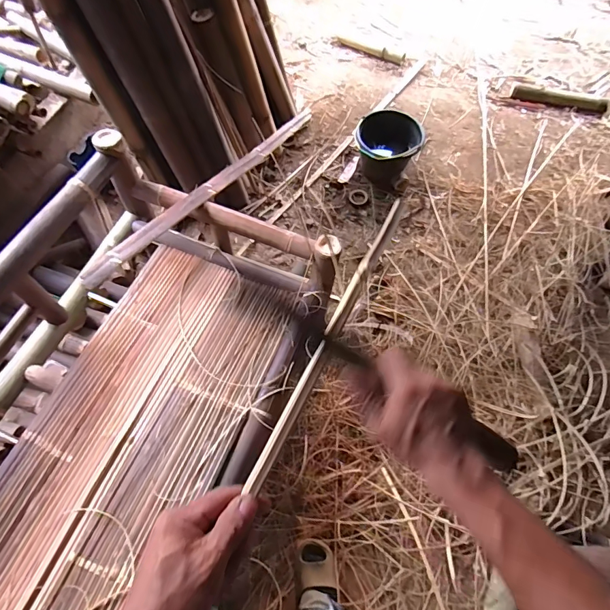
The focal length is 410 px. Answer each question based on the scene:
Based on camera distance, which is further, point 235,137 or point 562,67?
point 562,67

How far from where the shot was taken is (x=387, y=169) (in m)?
1.746

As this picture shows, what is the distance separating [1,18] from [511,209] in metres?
2.338

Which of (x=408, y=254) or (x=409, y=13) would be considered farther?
(x=409, y=13)

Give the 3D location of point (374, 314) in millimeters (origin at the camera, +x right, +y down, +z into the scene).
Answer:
(252, 34, 1501)

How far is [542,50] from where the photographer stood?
7.079 feet

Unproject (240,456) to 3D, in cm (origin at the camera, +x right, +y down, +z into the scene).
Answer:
(-15.5, 36.5, 99.3)

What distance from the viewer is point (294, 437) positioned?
50.96 inches

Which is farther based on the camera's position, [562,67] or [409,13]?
[409,13]

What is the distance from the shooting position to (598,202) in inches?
63.35

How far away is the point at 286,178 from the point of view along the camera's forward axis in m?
1.804

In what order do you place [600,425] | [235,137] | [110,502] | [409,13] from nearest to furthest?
[110,502], [600,425], [235,137], [409,13]

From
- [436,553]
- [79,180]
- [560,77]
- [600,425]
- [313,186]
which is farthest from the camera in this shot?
[560,77]

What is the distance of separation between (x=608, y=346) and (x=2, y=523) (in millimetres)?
1838

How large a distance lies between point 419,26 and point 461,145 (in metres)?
0.909

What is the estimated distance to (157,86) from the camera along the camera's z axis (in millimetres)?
1298

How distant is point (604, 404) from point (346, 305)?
53.88 inches

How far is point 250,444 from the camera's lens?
1009 millimetres

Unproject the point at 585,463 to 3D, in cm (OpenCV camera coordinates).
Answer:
(84.9, 48.0, 124.8)

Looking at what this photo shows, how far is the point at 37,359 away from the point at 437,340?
122.4 centimetres

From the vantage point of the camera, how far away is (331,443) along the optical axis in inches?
50.04

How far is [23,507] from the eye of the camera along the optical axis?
36.00 inches

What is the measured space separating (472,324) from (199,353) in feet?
3.189
